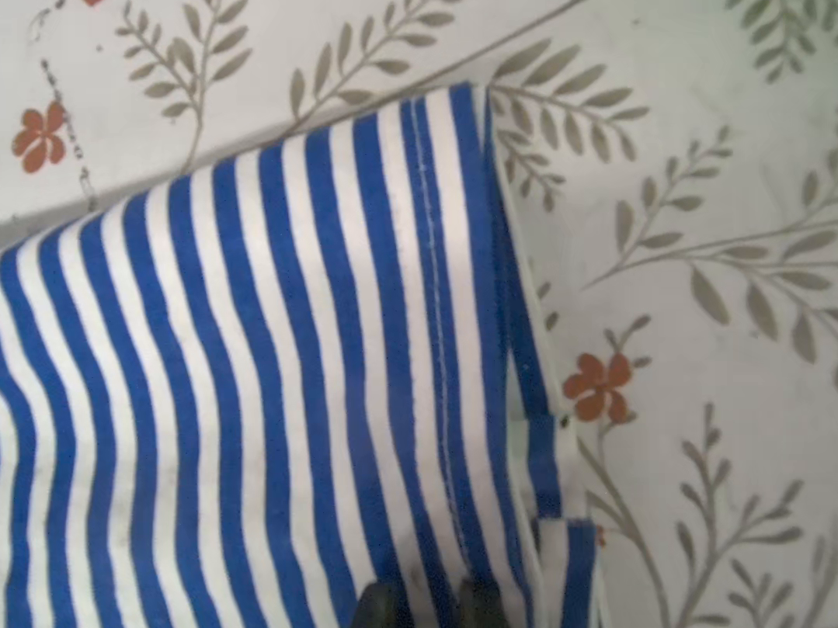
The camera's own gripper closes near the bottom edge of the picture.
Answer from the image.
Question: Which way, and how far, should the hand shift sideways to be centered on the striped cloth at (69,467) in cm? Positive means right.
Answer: -7.8

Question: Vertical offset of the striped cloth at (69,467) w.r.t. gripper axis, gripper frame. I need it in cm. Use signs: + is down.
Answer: -0.9

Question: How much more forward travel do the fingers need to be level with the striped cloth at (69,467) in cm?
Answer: 2.7

